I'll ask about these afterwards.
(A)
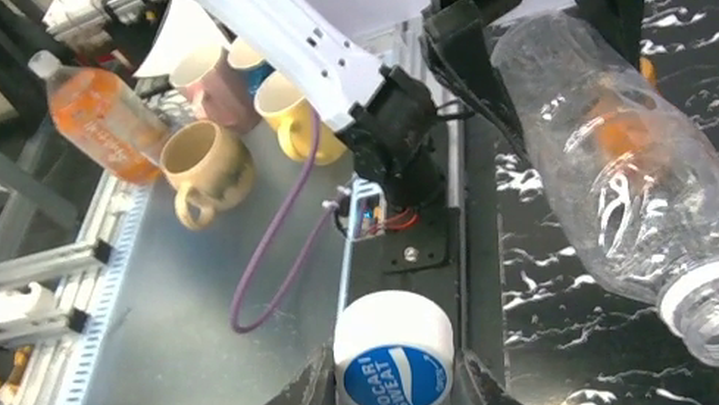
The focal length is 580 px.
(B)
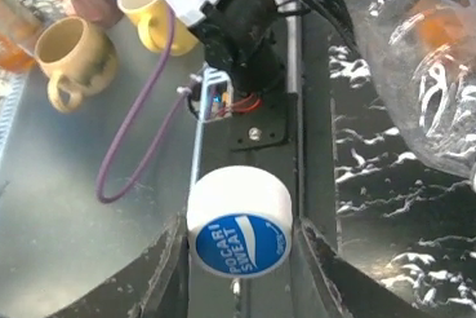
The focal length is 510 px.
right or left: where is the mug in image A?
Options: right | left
left
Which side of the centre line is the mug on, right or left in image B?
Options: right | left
left
